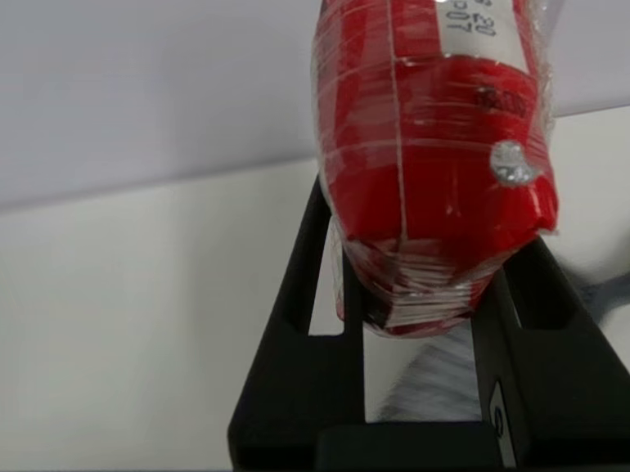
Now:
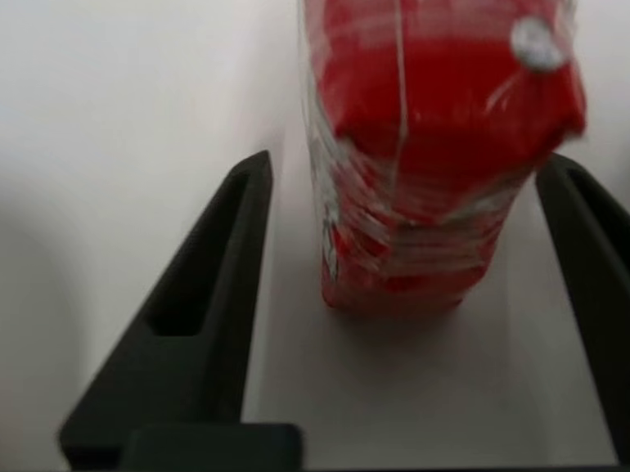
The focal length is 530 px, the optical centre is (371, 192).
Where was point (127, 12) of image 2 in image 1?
[116, 339]
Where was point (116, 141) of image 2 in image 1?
[133, 415]
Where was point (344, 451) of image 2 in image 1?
out of view
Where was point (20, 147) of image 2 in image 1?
[83, 436]
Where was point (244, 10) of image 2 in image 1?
[180, 317]
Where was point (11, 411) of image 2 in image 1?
out of view
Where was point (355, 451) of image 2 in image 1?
out of view
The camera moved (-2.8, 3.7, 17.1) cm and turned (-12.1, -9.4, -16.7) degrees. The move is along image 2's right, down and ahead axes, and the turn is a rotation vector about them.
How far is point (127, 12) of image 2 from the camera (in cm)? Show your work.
In image 1: (116, 339)
Lens distortion: small
Without the rotation = (116, 339) rotated by (12.1, 9.4, 16.7) degrees = (207, 159)
Parallax in y = 159 - 12 = 147 px
Pixels from centre = 159 - 192 = -33 px
Depth = (focal length · move down - pixels from centre · move ahead) / parallax = (530 · 3.7 - (-33) · 17.1) / 147 = (1961 - (-564.3)) / 147 = 2525.3 / 147 = 17.2 cm
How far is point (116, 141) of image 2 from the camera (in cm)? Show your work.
In image 1: (133, 415)
Lens distortion: small
Without the rotation = (133, 415) rotated by (12.1, 9.4, 16.7) degrees = (207, 228)
Parallax in x = 207 - 116 = 91 px
Pixels from centre = 207 - 371 = -164 px
Depth = (focal length · move right - pixels from centre · move ahead) / parallax = (530 · (-2.8) - (-164) · 17.1) / 91 = (-1484 - (-2804.4)) / 91 = 1320.4 / 91 = 14.5 cm
